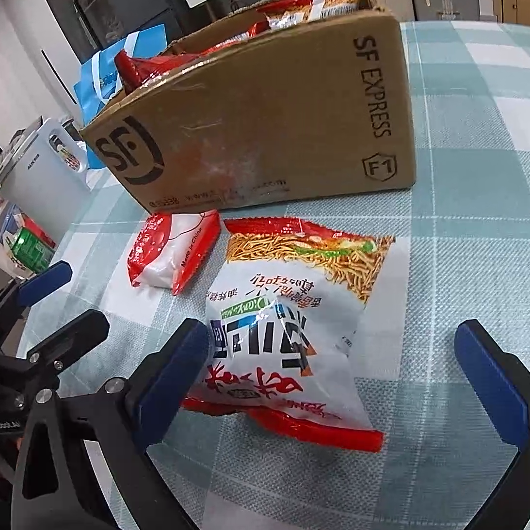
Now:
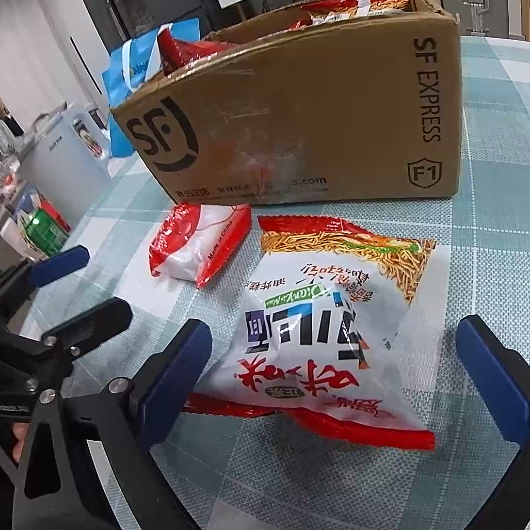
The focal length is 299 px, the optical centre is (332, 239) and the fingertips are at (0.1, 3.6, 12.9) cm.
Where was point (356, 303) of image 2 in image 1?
[305, 309]
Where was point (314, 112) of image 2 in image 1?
[266, 119]
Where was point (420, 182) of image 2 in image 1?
[377, 175]
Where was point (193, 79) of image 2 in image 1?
[150, 97]
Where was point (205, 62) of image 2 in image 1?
[160, 80]
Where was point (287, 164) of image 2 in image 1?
[247, 170]
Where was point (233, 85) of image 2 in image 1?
[189, 99]
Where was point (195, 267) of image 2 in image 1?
[170, 275]
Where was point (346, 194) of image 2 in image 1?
[307, 193]
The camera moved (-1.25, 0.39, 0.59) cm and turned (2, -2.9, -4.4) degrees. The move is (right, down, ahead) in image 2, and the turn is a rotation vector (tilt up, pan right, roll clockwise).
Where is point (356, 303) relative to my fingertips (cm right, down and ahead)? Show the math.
Match in image 1: (305, 309)
Lens distortion: small
Without the rotation = (305, 309) rotated by (-2, 2.9, 4.4) degrees = (314, 318)
Parallax in x = 314 - 356 = -42 px
Pixels from centre = 314 - 332 = -18 px
Depth = (focal length * move right - pixels from centre * move ahead) / parallax = (299 * (-1.25) - (-18) * 0.59) / (-42) = (-373.75 - (-10.62)) / (-42) = -363.13 / (-42) = 8.6 cm
Right of the camera = (x - centre x) * depth / focal length = (356 - 332) * 8.6 / 299 = 0.7 cm
Down from the camera = (y - centre y) * depth / focal length = (303 - 239) * 8.6 / 299 = 1.8 cm
Offset = (right, down, depth) - fingertips = (0.7, 1.8, 8.6) - (0.1, 3.6, 12.9) = (0.6, -1.8, -4.3) cm
Between the fingers? no
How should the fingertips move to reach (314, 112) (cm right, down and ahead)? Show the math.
Match in image 1: (266, 119)
Lens distortion: too large to triangulate
Depth by eye: about 12.8 cm
Right of the camera: about -0.8 cm
Down from the camera: about -5.8 cm
Offset = (right, down, depth) - fingertips = (-0.8, -5.8, 12.8) - (0.1, 3.6, 12.9) = (-0.9, -9.4, -0.1) cm
Between the fingers? no
